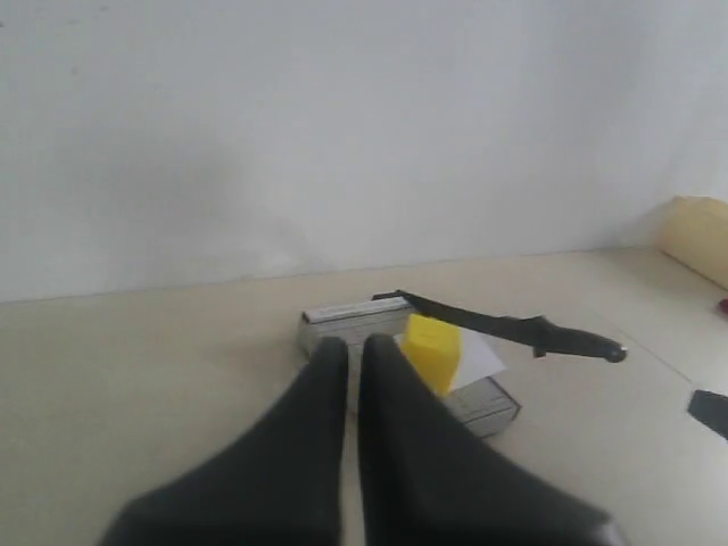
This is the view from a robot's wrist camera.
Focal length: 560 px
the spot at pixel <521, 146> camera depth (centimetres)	95.8
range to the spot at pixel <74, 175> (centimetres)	60.8
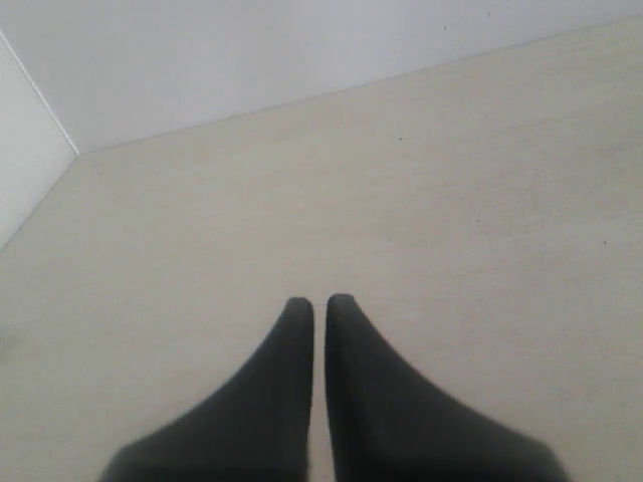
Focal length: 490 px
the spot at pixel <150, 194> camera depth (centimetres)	55.2
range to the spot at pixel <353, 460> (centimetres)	6.0
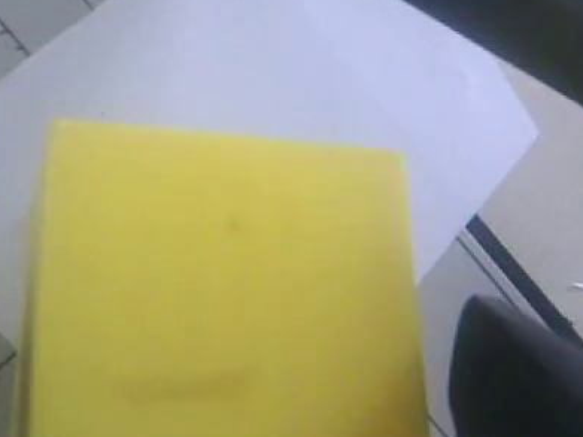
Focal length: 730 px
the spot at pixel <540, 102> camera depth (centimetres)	26.4
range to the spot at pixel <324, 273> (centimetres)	11.3
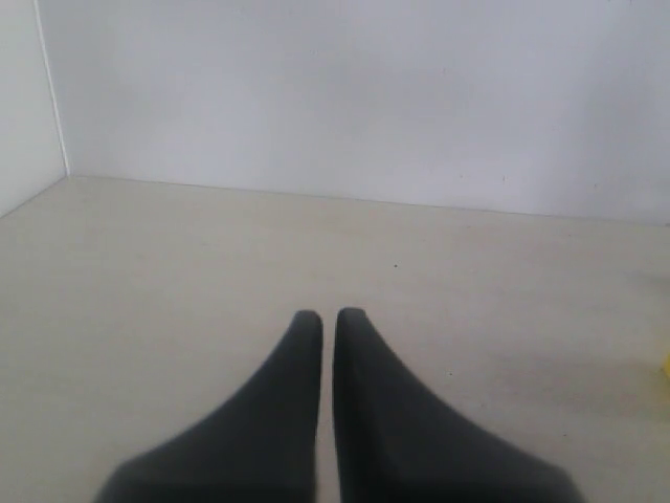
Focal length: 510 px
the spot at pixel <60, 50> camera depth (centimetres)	62.8
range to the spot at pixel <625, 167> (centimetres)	62.4
